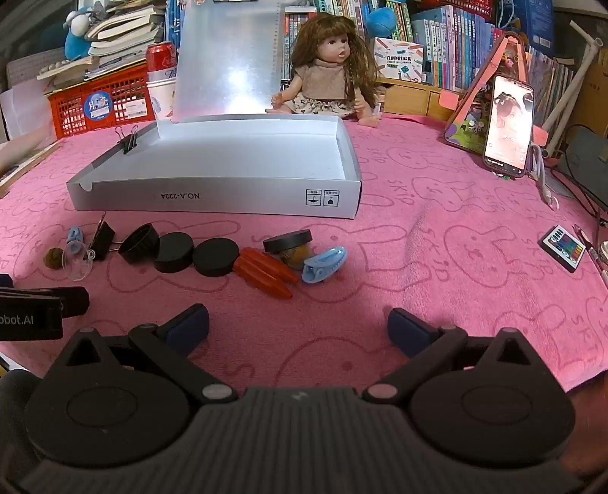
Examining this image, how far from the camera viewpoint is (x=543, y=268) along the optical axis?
0.195 metres

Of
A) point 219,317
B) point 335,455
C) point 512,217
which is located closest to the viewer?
point 335,455

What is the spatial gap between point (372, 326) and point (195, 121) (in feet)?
1.334

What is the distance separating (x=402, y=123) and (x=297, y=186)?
1.462 ft

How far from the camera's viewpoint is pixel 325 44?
436 millimetres

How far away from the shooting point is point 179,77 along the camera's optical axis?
48.7 centimetres

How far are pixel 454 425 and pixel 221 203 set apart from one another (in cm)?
22.7

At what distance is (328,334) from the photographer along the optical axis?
0.504 ft

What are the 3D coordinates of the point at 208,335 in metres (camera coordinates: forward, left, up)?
(0.149, 0.052, -0.053)

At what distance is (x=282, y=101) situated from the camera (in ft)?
1.698

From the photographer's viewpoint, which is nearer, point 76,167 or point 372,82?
point 76,167

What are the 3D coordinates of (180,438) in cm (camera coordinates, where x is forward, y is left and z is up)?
(4.0, 2.2, -3.7)

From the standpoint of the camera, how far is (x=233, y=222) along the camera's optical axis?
0.231 metres

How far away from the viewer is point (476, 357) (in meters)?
0.076

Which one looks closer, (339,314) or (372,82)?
(339,314)

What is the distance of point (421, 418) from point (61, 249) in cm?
26.7

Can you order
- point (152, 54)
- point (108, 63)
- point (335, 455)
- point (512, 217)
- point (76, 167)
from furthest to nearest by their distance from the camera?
point (108, 63) > point (152, 54) > point (76, 167) > point (512, 217) > point (335, 455)

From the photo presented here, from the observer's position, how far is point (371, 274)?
0.192 metres

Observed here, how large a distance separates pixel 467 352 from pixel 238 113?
0.573 m

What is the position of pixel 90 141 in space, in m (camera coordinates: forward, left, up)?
(0.477, 0.470, 0.226)

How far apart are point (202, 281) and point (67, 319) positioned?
0.108 metres

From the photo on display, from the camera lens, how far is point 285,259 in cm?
18.6

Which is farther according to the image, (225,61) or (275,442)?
(225,61)
